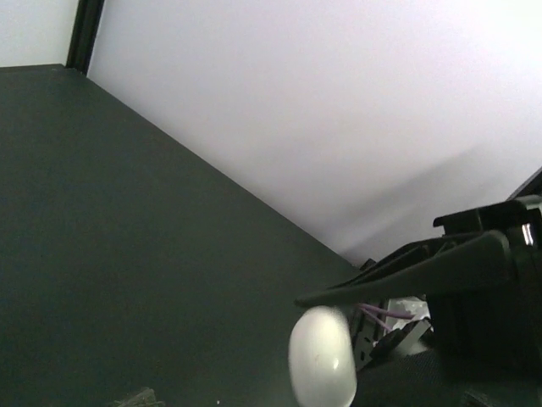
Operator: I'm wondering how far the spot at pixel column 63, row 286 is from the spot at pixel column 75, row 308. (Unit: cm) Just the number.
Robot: 3.1
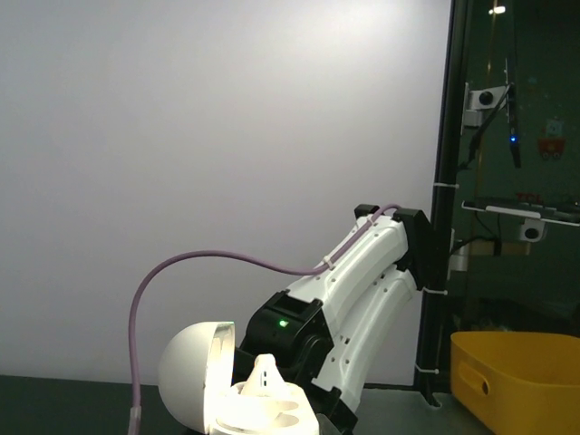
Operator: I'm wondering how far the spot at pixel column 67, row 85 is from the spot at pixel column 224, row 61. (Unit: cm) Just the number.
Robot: 30.1
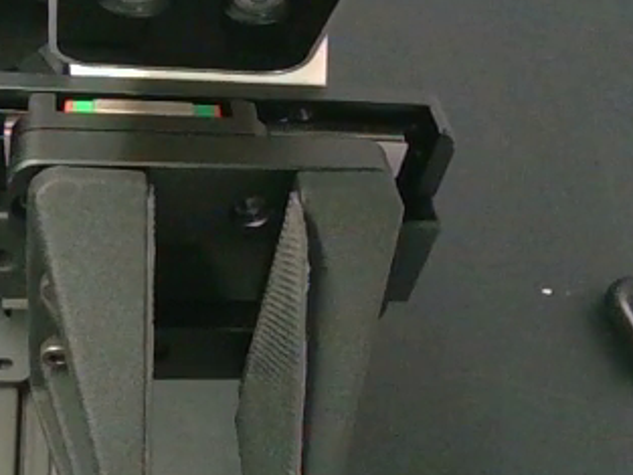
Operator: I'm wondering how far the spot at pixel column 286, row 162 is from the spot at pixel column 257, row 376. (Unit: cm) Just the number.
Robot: 3.9
